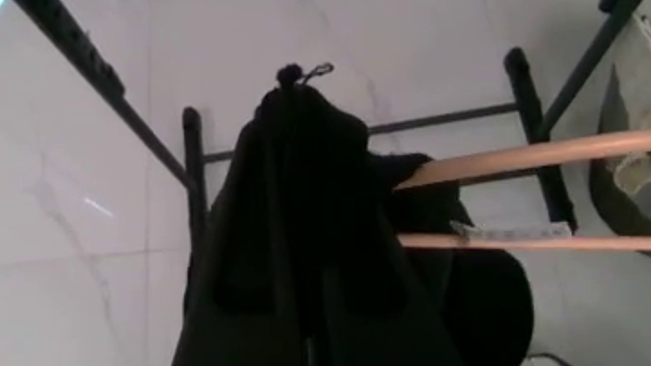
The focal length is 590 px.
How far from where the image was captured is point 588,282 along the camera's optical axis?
1165mm

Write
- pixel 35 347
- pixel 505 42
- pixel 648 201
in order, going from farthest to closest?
pixel 505 42
pixel 35 347
pixel 648 201

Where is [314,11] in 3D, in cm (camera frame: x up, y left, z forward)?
(40.1, 2.8, 135.8)

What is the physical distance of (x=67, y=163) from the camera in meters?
1.28

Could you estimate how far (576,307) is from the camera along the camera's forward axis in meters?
1.16

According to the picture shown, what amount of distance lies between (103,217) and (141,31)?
0.47 m

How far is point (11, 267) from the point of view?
121.0 centimetres

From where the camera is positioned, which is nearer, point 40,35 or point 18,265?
point 18,265

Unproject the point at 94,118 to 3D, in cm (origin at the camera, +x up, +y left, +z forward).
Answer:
(15.2, 54.2, 130.6)

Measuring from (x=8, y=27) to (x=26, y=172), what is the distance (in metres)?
0.41

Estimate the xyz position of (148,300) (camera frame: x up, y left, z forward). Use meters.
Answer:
(-0.243, 0.366, 1.185)

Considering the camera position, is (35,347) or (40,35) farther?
(40,35)

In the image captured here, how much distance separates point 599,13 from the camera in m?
1.31

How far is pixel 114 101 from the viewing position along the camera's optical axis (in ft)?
2.67

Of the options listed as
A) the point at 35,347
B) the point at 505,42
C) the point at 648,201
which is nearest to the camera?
the point at 648,201

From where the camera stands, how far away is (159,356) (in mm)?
1148

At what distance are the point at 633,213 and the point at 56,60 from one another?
1.26 metres

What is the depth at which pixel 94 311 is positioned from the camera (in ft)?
3.87

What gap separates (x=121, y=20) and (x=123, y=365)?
810 mm

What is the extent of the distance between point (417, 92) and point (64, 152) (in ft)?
2.65

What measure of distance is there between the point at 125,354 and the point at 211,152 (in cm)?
45.7

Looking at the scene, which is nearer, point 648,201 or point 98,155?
point 648,201

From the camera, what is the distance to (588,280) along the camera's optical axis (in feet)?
3.83
